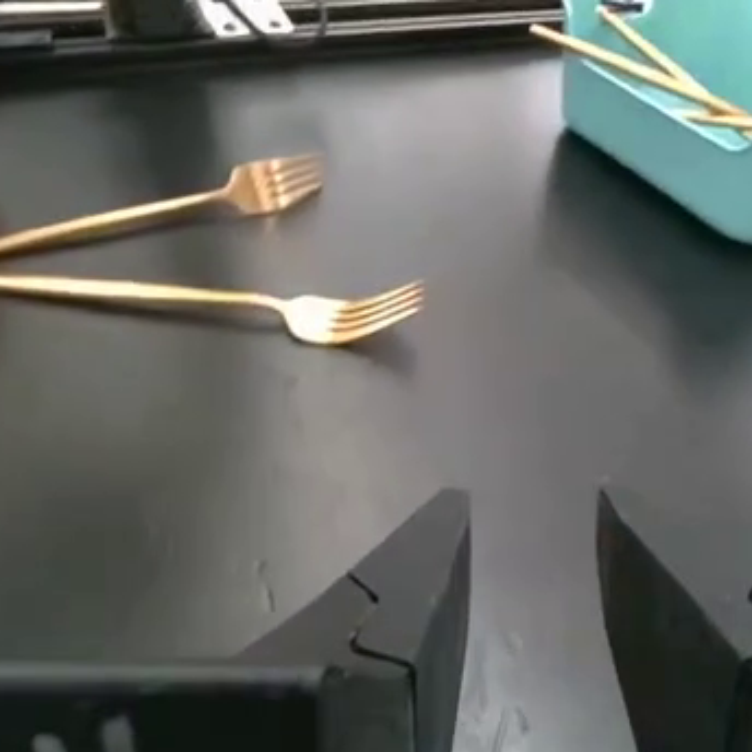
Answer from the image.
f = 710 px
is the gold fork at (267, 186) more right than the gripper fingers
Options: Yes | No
No
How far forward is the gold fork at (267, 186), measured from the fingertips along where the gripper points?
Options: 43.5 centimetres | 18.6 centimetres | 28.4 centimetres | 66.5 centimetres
28.4 centimetres
